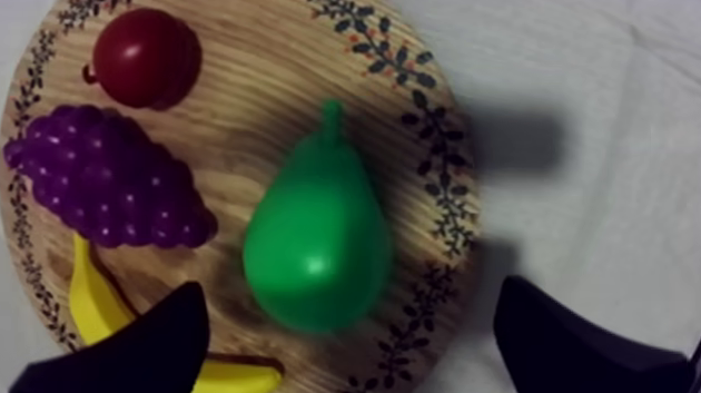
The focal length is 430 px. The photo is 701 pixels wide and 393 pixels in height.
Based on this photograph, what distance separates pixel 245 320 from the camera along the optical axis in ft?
0.79

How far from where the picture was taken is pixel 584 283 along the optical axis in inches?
8.33

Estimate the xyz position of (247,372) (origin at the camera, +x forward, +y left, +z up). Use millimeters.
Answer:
(226, 58, -100)

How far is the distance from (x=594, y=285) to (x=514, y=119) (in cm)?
10.5

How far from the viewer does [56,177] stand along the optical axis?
183mm

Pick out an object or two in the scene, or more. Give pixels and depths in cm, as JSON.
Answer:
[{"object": "banana", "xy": [97, 312], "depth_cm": 22.3}, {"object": "grapes", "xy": [108, 178], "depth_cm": 18.4}, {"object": "wooden board", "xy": [254, 95], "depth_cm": 21.4}, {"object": "small red fruit", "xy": [146, 56], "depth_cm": 17.4}]

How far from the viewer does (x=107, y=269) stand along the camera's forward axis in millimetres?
248

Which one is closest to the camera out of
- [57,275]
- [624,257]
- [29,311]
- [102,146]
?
[102,146]

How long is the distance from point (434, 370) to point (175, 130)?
20.2cm

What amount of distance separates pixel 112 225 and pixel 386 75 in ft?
0.51

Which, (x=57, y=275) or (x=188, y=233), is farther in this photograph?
(x=57, y=275)

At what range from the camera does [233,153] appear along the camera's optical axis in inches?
8.74

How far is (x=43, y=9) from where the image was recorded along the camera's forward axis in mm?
225

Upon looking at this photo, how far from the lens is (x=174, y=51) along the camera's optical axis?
18.5cm

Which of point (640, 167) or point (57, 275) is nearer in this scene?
point (640, 167)

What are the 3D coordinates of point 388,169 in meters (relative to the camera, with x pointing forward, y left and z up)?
(0.206, -0.018, 0.013)

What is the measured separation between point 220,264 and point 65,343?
16.3 centimetres

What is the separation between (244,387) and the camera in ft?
0.73
